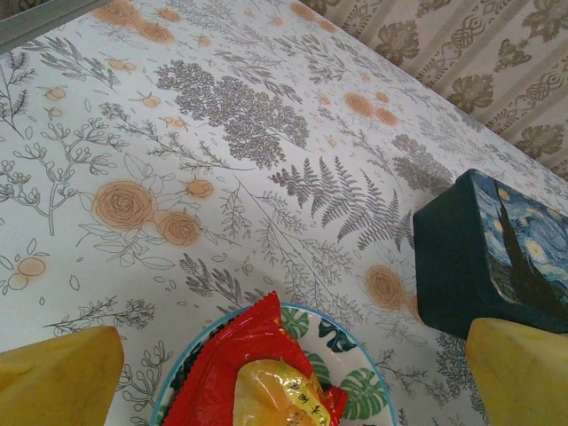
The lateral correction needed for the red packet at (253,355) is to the left.
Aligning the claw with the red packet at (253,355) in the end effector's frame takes 19 mm to the left and 72 mm down.
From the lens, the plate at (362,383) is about 192 mm away.
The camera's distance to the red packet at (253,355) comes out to 178 mm.
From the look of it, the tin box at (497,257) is 254 mm from the camera.
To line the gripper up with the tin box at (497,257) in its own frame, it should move 153 mm to the right and 68 mm down.
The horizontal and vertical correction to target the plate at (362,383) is 40 mm to the right and 98 mm down.
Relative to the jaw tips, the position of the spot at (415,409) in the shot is lower.
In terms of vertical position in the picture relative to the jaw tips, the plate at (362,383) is further down.
